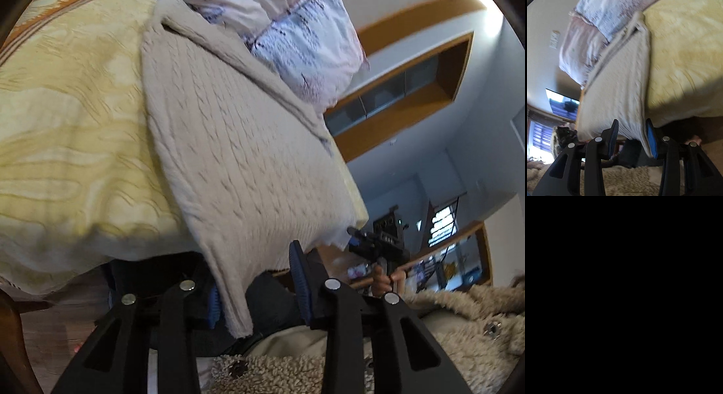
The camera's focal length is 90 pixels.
Q1. What is the true 3D distance from the tv located at <562, 104> to the point at <629, 44>?
A1. approx. 360.8 centimetres

Q2. What is the depth value of the tv located at <562, 104>?
A2. approx. 292.5 centimetres

Q3. Depth check: is the point at <566, 87> in front of the point at <703, 91> from the camera's point of view? Yes or no?
A3. no

Q4. Can you tell how far the point at <629, 44> is from the camera?
A4. approx. 22.0 centimetres

Q5. Give me the direct distance from the point at <703, 91> to the point at <656, 21>.
A5. approx. 20.3 centimetres

Q6. What is the distance between the camera and the point at <705, 56>?
A6. approx. 5.6 centimetres

Q7. How far away does the point at <556, 83> sit from the point where this was shot?
A7. approx. 97.5 centimetres

